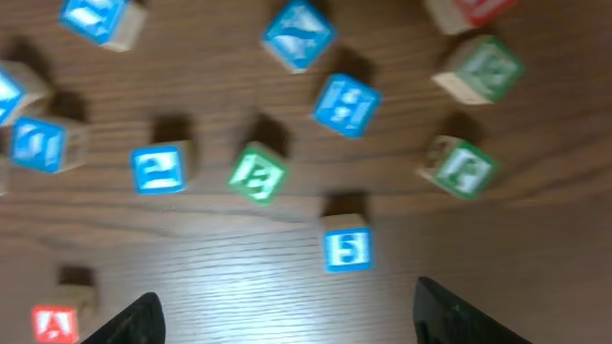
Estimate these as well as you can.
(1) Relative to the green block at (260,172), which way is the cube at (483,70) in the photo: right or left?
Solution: right
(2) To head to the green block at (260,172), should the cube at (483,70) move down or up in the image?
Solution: down
